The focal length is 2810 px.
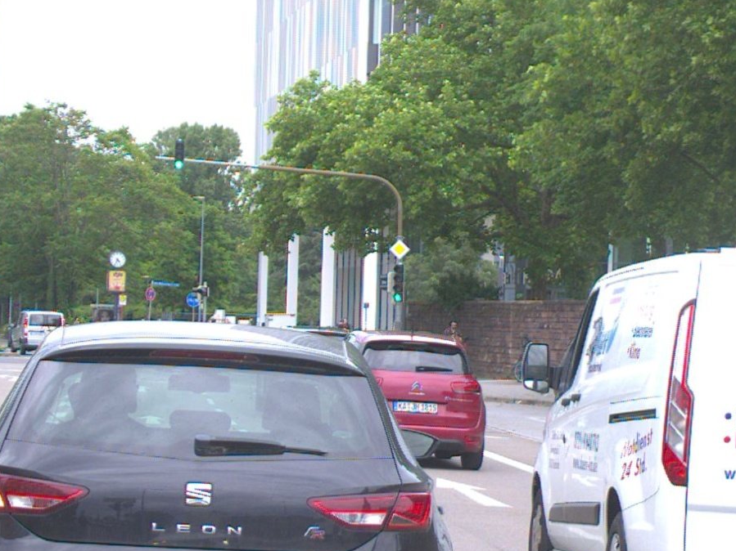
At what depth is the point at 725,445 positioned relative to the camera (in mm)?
12817

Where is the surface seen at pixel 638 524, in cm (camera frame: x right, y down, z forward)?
(136, 124, 1405)

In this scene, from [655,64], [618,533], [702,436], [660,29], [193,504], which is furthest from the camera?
[655,64]

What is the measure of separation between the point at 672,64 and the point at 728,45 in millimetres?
3845

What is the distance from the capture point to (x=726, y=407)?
13.0 m

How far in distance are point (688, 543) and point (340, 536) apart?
4.85 metres

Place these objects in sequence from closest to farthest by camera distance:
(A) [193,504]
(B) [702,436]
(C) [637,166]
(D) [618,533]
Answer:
(A) [193,504], (B) [702,436], (D) [618,533], (C) [637,166]

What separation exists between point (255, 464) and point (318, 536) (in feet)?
0.94

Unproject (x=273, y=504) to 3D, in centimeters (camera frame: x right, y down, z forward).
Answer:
(-28, 68, 831)

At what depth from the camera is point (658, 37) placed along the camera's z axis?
166 ft

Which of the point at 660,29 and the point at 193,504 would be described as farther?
the point at 660,29

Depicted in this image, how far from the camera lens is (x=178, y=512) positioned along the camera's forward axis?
8.28m

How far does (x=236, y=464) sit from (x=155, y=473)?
24 centimetres

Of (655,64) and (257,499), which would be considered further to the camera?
(655,64)

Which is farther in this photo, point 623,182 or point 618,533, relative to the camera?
point 623,182

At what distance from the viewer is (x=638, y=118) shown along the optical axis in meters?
55.9

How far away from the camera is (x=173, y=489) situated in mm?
8369

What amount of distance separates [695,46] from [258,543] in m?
42.7

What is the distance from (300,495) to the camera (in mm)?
8354

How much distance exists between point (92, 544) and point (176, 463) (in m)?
0.35

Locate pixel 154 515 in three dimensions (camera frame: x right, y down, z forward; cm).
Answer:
(-64, 71, 836)

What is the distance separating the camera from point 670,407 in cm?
1346

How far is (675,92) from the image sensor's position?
55.1 m
